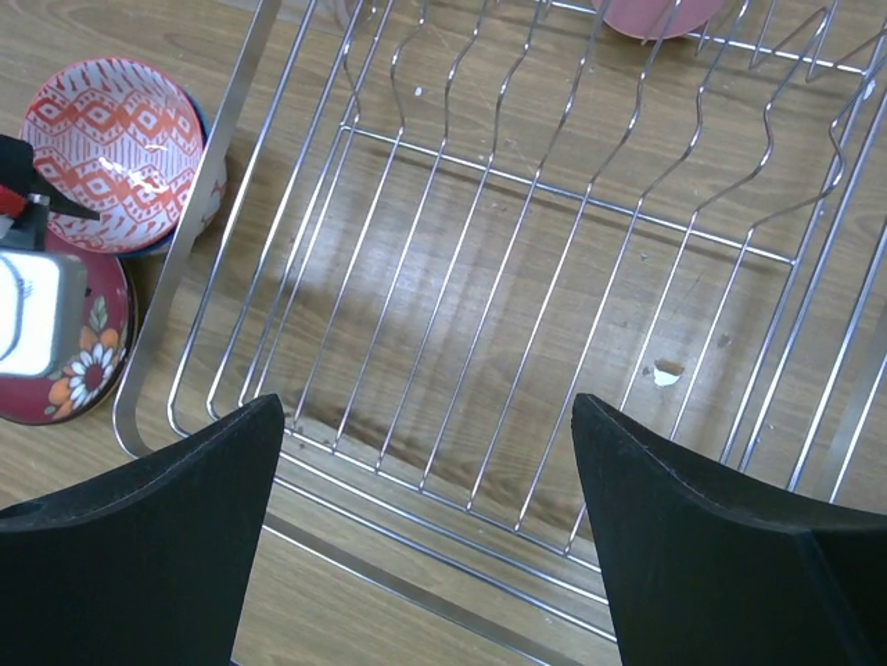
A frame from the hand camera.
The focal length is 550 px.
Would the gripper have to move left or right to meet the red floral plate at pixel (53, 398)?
For the red floral plate at pixel (53, 398), it's left.
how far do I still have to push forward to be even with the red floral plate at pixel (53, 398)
Something like 13.8cm.
